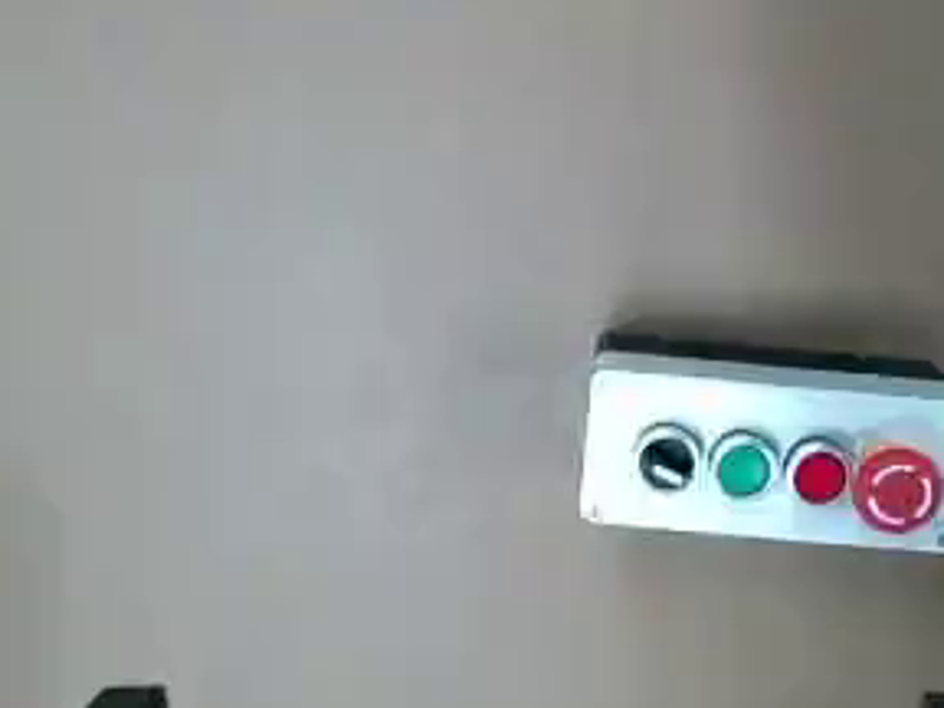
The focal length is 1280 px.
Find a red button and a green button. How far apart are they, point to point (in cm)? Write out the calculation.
Red button: pixel (896, 480), depth ≈ 54.4 cm
Green button: pixel (742, 470), depth ≈ 55.0 cm
Difference in the image plane ≈ 6.5 cm
Depth difference = 55.0 - 54.4 = 0.6 cm
Total distance = sqrt(difference in the image plane^2 + depth difference^2) = sqrt(6.5^2 + 0.6^2) = 6.5 cm
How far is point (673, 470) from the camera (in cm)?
54.5
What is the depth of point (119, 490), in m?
0.633
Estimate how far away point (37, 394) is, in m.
0.622
